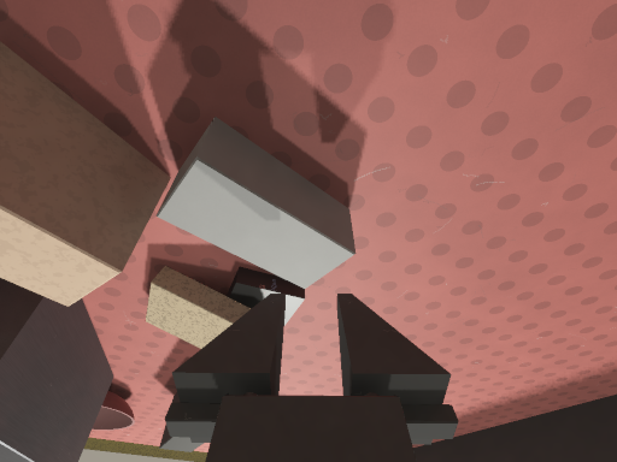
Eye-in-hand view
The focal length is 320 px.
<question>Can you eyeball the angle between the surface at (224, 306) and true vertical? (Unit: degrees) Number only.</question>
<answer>0</answer>
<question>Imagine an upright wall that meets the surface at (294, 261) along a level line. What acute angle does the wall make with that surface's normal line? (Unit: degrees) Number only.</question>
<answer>0</answer>
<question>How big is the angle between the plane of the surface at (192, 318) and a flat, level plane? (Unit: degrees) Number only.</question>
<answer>16</answer>
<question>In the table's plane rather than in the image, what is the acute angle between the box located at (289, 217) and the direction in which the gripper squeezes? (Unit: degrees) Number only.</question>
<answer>40</answer>
